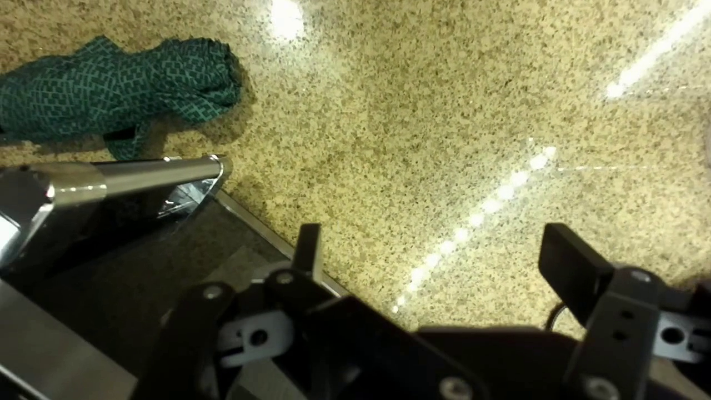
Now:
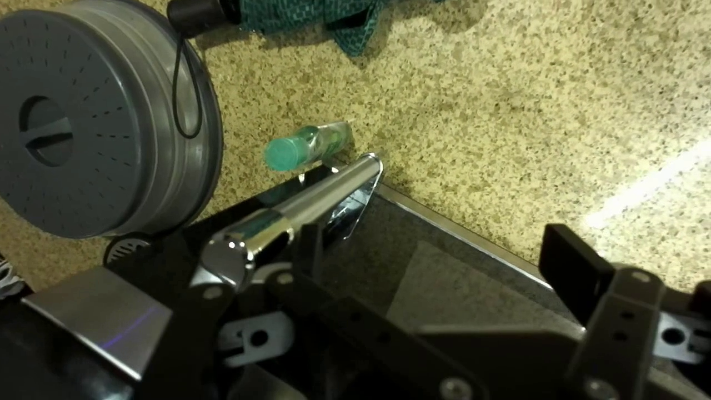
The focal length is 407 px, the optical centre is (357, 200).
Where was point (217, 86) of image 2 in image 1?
out of view
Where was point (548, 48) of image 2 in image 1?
[297, 157]
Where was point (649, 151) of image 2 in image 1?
[382, 235]
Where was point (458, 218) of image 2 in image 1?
hidden
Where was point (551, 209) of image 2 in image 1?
hidden
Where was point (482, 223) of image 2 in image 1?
hidden
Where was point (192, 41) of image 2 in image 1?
out of view
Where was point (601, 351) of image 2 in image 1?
on the gripper
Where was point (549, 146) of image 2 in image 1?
hidden
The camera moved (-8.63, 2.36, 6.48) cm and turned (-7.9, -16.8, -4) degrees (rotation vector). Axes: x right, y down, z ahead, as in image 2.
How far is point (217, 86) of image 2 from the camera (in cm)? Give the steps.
Same point in image 1: out of view, so can't triangulate
Depth by eye ≈ 40.7 cm
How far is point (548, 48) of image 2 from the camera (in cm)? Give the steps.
Same point in image 1: (297, 157)
Lens distortion: small
Without the rotation = (297, 157) rotated by (7.9, 16.8, 4) degrees = (423, 99)
Disparity in x = 423 - 548 = -125 px
Pixels from centre = 423 - 357 = 66 px
Depth = (focal length × move right - pixels from centre × move ahead) / disparity = (407 × (-8.63) - 66 × 6.48) / (-125) = (-3512.41 - 427.68) / (-125) = -3940.09 / (-125) = 31.5 cm
